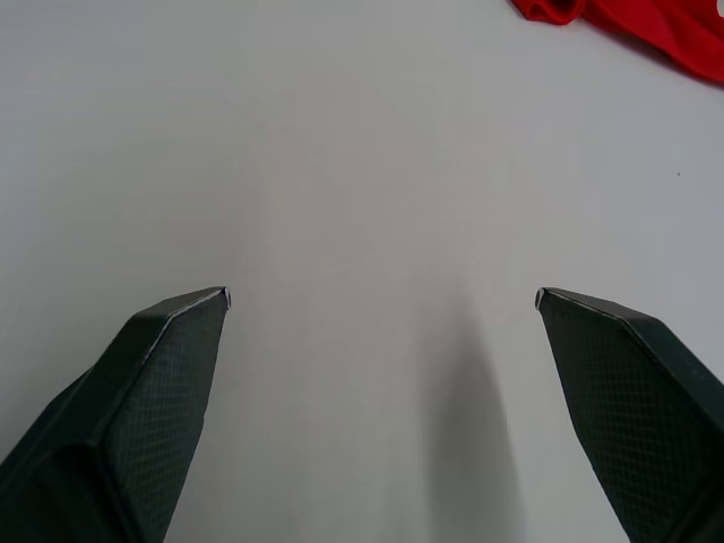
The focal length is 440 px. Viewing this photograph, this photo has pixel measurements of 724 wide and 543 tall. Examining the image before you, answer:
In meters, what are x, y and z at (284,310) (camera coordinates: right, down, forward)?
(-0.020, 0.011, 0.111)

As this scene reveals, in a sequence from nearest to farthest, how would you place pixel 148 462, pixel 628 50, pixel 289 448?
pixel 148 462 < pixel 289 448 < pixel 628 50

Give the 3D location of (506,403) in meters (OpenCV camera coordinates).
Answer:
(0.036, 0.034, 0.111)

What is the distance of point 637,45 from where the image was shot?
275 mm

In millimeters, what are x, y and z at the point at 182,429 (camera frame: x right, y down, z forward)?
(-30, 27, 73)

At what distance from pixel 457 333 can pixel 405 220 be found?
3.9 centimetres

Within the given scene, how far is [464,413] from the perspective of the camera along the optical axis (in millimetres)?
107

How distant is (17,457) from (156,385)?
18mm

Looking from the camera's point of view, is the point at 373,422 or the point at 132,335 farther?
the point at 373,422

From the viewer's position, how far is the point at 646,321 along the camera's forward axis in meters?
0.070

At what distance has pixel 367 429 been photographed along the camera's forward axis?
10.0cm

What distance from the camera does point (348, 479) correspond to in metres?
0.092

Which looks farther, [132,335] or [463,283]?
[463,283]

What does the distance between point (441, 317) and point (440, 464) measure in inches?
1.51

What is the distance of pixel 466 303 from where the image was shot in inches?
4.96

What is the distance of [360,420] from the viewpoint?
0.330 ft

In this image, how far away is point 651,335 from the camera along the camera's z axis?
6.6 centimetres

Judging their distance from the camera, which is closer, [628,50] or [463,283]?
[463,283]

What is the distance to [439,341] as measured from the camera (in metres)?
0.118

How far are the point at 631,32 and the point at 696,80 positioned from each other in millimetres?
49

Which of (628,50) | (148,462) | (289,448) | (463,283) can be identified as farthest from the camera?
(628,50)
